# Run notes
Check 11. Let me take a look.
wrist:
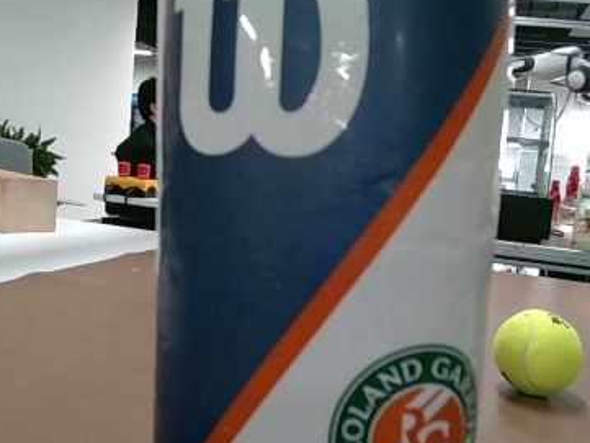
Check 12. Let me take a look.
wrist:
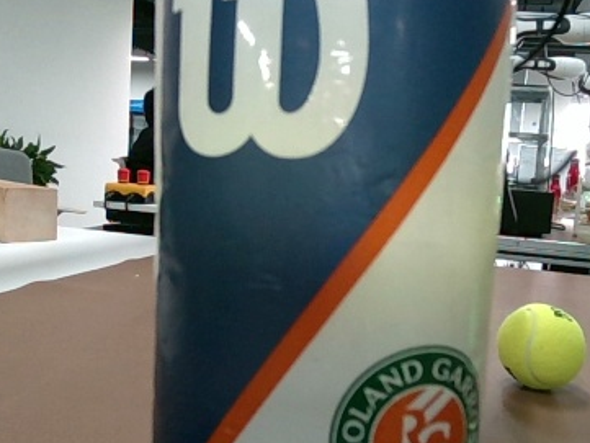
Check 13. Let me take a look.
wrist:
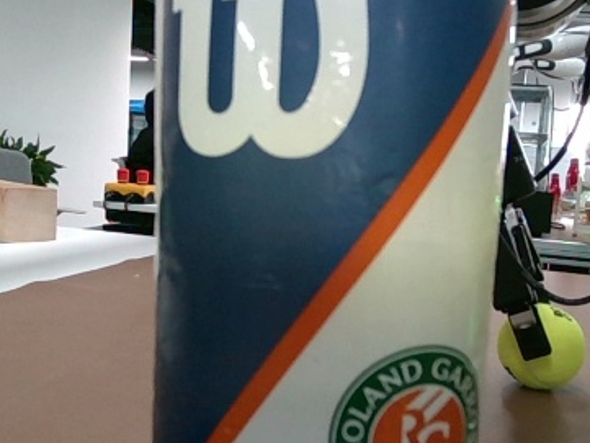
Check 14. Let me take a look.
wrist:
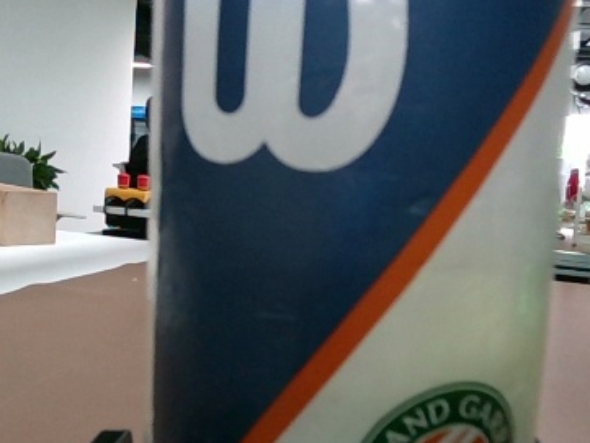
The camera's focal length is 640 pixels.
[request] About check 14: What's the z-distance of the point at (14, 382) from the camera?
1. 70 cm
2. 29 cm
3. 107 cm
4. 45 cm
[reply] 4
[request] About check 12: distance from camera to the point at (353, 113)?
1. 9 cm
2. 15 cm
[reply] 1
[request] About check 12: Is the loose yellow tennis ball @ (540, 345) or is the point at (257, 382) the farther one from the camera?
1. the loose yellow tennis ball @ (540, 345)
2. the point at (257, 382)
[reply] 1
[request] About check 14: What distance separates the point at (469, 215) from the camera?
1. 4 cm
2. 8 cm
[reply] 2
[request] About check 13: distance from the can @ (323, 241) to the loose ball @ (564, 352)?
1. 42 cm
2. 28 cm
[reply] 1
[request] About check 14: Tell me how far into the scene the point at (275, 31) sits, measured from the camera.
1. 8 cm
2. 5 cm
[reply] 1
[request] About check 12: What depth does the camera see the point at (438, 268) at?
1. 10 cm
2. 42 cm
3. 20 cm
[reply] 1
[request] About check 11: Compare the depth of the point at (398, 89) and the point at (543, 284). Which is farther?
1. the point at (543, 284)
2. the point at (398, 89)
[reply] 1
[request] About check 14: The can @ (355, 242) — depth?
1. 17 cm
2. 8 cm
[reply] 2
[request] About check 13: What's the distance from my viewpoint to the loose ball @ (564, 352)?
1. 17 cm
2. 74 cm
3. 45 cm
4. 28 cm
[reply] 3
